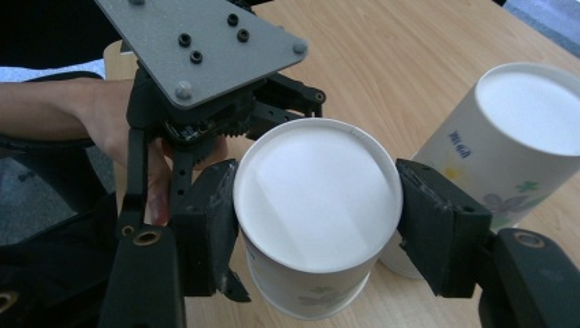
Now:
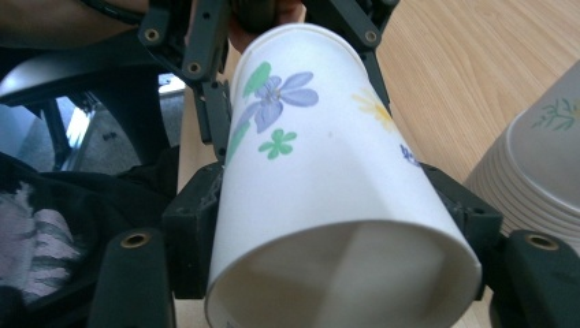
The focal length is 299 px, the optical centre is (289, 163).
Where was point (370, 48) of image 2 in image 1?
moved
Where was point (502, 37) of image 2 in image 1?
[400, 58]
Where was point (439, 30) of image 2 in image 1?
[349, 55]
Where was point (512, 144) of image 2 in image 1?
hidden
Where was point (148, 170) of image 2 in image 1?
[84, 225]
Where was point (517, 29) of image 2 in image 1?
[411, 50]
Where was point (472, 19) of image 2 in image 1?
[375, 43]
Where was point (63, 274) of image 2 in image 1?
out of view
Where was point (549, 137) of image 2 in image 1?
hidden
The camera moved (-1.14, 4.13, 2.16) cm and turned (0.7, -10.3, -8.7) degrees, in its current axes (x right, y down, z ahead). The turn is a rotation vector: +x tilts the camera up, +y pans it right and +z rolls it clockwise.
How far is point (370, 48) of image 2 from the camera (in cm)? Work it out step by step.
Same point in image 1: it moved, so can't triangulate
Estimated depth ≈ 12.3 cm
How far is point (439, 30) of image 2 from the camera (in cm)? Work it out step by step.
Same point in image 1: (349, 55)
Lens distortion: small
Corrected for the turn = (349, 55) rotated by (-0.7, 10.3, 8.7) degrees = (424, 68)
Disparity in y = 68 - 30 = 38 px
Pixels from centre = 68 - 163 = -95 px
Depth = (focal length × move down - pixels from centre × move ahead) / disparity = (299 × 4.13 - (-95) × 2.16) / 38 = (1234.87 - (-205.2)) / 38 = 1440.07 / 38 = 37.9 cm
